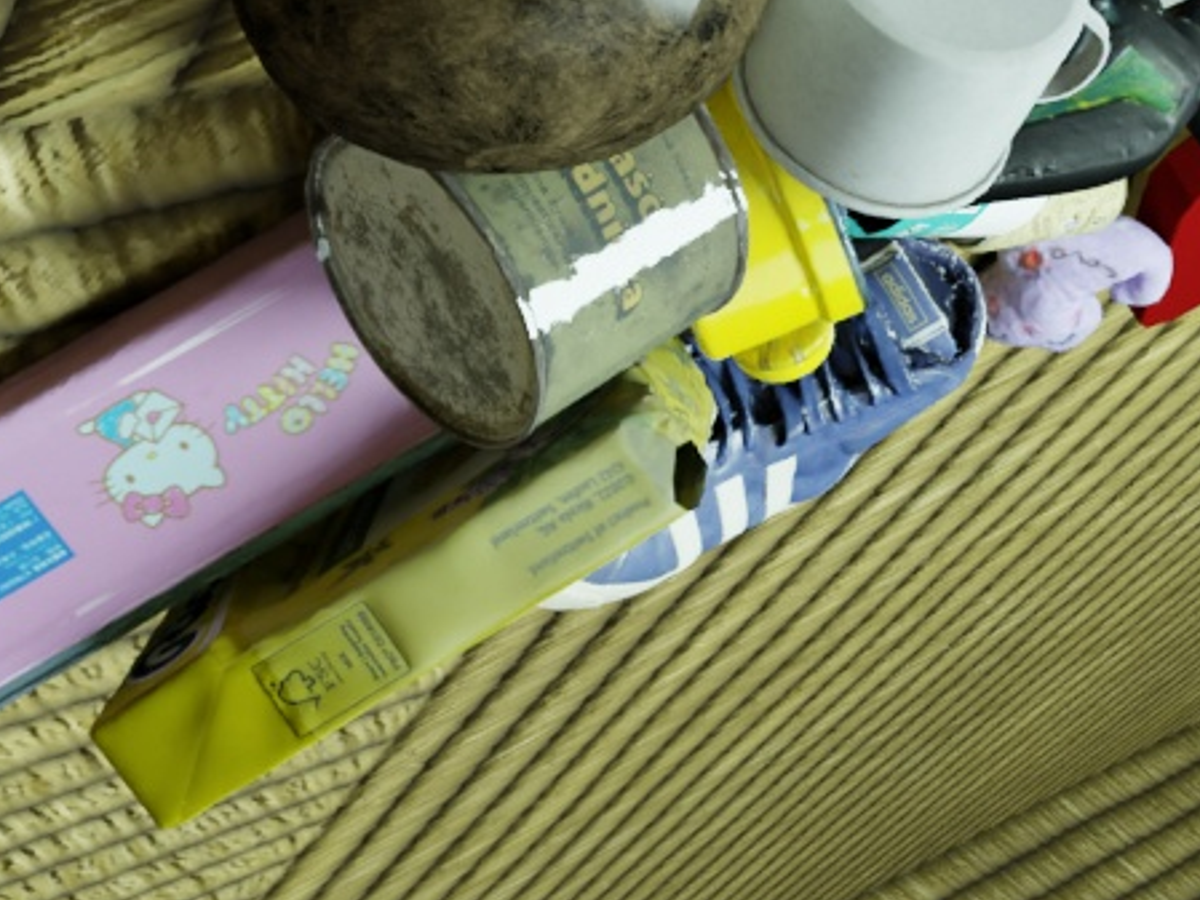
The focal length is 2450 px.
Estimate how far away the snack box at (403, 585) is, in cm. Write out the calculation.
Edges: (111, 759), (711, 392)
True size ≈ 20.6 cm
Size in the image = √((711 - 111)² + (759 - 392)²) = 703 px
Distance = focal length · true size / size in the image = 2450 · 20.6 / 703 = 71.8 cm
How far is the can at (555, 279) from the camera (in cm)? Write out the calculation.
Edges: (315, 249), (747, 249)
True size ≈ 11.1 cm
Size in the image = 747 - 315 = 432 px
Distance = focal length · true size / size in the image = 2450 · 11.1 / 432 = 63.0 cm
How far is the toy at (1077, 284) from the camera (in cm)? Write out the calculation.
Edges: (987, 315), (1172, 260)
True size ≈ 8.2 cm
Size in the image = √((1172 - 987)² + (315 - 260)²) = 193 px
Distance = focal length · true size / size in the image = 2450 · 8.2 / 193 = 104.1 cm
